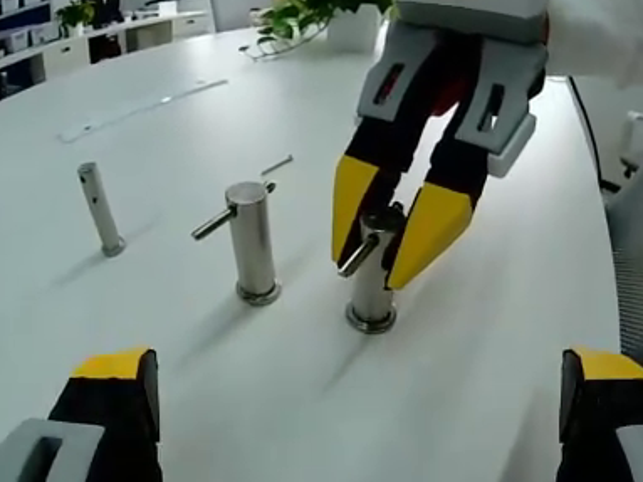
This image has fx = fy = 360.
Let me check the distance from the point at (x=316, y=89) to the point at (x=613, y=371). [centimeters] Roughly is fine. That's roughly 52 cm.
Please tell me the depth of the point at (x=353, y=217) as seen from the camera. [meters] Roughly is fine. Looks like 0.15 m.
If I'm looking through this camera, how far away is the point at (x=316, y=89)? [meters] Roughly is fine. That's 0.51 m.
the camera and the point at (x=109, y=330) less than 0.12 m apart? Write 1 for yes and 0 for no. 0
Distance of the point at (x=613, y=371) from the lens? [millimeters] About 72 mm from the camera.
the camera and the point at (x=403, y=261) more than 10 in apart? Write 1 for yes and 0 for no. 0
